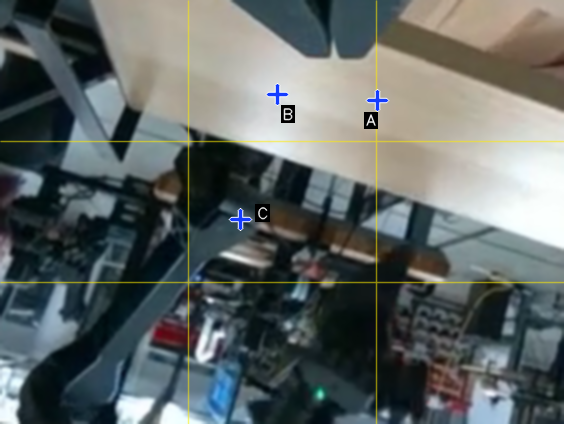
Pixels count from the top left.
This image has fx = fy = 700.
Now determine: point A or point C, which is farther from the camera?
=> point C
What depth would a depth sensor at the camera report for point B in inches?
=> 12.5 inches
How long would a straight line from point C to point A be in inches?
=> 19.3 inches
